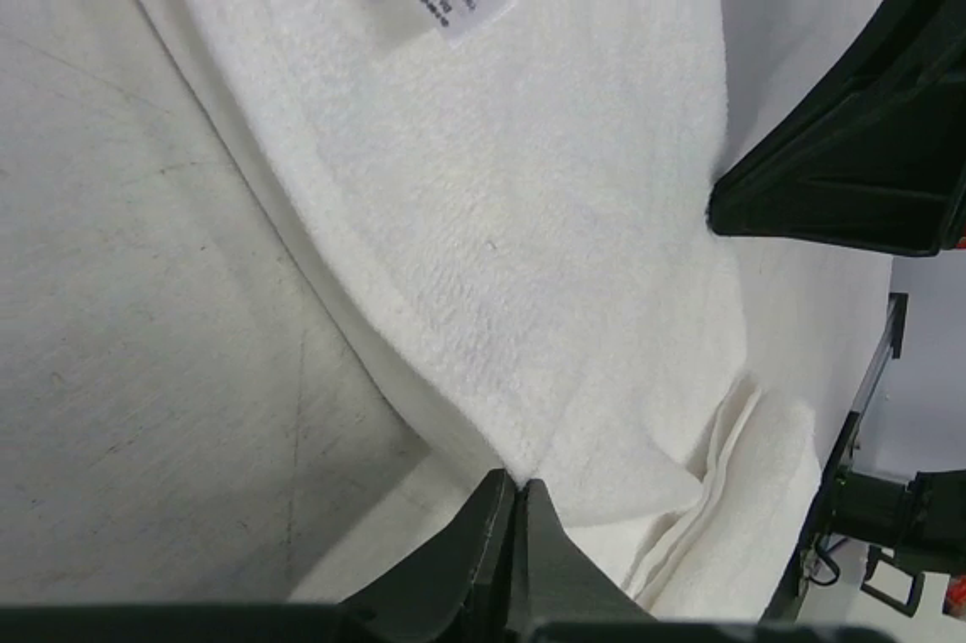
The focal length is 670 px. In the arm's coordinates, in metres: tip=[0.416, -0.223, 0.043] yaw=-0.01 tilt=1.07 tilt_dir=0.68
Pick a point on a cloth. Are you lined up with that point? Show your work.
Cloth: at (508, 220)
Spot straight below the gripper: (441, 468)
Offset right in the image ~ 0.023 m
Offset up in the image ~ 0.058 m
Image right, in the arm's axes = (cos(yaw), sin(yaw)) = (cos(-0.01), sin(-0.01)) = (1.000, -0.010)
Image up, in the arm's axes = (-sin(yaw), cos(yaw)) = (0.010, 1.000)
Move = offset right * image right + offset up * image up = 0.023 * (1.000, -0.010) + 0.058 * (0.010, 1.000) = (0.024, 0.058) m
Target = tip + move = (0.416, -0.223) + (0.024, 0.058) = (0.440, -0.165) m
Distance to move = sqrt(0.024**2 + 0.058**2) = 0.063 m
Lined up (within 0.02 m)? 0.063 >= 0.02, so no
